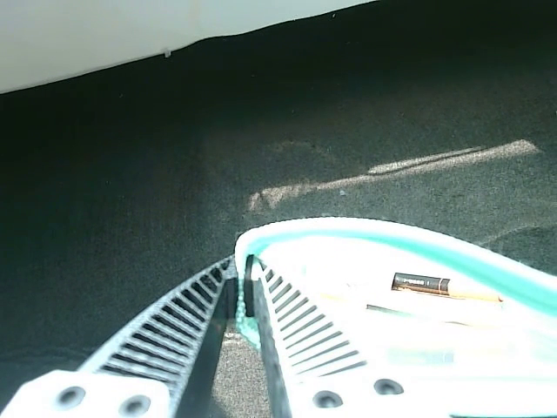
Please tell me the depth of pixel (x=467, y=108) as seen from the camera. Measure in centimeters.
Around 31.5cm.
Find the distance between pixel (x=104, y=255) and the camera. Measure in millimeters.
Around 340mm.
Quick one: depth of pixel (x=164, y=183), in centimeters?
Around 34.7cm.
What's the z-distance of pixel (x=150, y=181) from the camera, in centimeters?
Around 35.0cm.
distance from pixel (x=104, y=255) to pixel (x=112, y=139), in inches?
Around 4.3in.
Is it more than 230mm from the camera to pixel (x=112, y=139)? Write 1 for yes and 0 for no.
1
